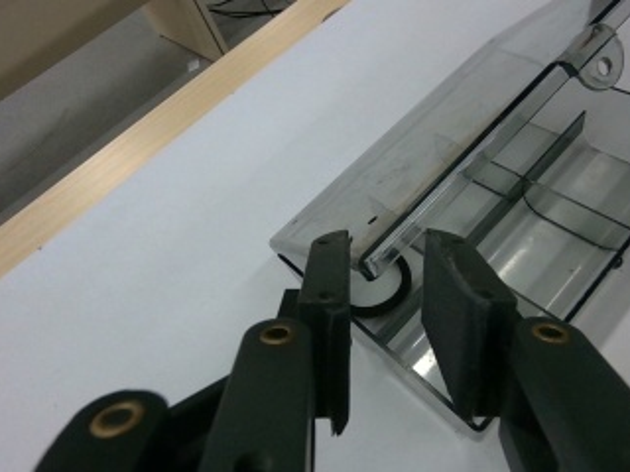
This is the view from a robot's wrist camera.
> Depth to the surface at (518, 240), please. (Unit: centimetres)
22.5 centimetres
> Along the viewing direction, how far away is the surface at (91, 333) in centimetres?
28.4 centimetres
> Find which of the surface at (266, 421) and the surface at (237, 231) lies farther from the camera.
The surface at (237, 231)
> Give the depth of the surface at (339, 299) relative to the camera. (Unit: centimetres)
7.8 centimetres
